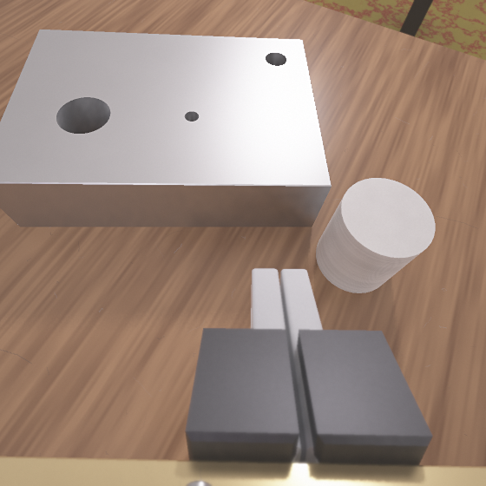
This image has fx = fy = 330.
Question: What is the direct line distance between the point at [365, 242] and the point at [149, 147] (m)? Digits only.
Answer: 0.114

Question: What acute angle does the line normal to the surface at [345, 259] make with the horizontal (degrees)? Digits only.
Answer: 0

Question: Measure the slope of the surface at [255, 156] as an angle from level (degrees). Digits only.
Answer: 0

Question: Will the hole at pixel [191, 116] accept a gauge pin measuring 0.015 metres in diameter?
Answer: no

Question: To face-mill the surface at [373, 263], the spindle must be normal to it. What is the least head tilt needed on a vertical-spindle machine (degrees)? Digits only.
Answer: 90

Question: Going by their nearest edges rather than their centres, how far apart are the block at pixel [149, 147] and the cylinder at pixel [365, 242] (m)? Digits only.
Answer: 0.008

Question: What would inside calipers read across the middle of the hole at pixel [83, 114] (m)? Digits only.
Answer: 0.027

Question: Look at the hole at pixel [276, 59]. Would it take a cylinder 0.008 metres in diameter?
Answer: yes

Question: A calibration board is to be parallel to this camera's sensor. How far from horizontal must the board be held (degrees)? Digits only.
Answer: 28

